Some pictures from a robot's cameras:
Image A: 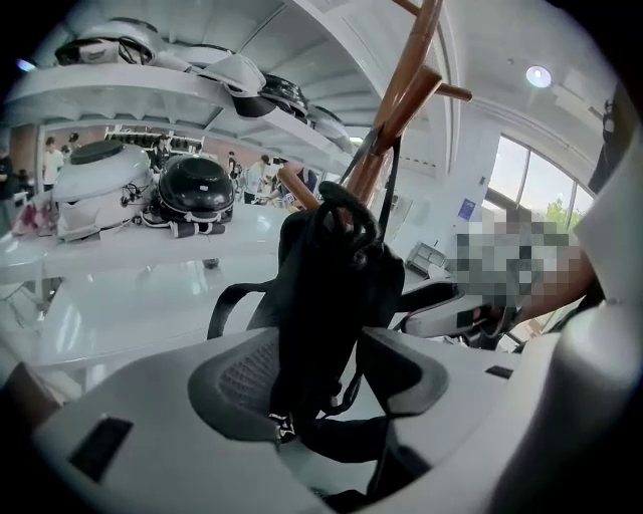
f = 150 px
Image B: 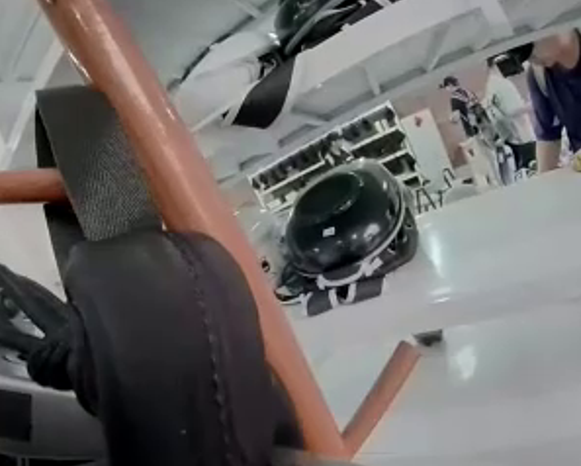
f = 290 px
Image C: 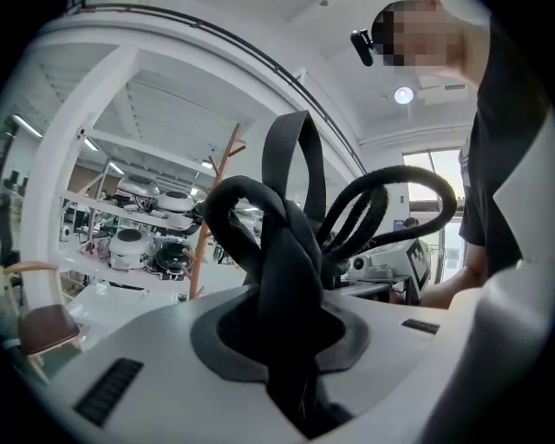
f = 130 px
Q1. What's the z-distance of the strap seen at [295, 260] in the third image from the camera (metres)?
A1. 0.081

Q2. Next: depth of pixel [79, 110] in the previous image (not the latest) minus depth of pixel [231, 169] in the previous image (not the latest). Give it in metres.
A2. -1.059

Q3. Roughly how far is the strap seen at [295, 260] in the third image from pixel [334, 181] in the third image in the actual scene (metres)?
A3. 2.769

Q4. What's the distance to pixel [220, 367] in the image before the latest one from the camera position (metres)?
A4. 0.076

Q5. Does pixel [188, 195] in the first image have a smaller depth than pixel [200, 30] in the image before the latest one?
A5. yes

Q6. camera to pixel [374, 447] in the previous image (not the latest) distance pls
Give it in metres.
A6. 0.687

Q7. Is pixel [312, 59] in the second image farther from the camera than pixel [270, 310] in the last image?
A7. yes

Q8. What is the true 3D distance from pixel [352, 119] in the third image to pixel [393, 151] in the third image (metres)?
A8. 1.936

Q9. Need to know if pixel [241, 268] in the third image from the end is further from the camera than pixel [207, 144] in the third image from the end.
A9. no

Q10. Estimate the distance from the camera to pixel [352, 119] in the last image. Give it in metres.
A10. 3.508

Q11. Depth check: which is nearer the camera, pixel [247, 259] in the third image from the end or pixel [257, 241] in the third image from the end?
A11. pixel [257, 241] in the third image from the end

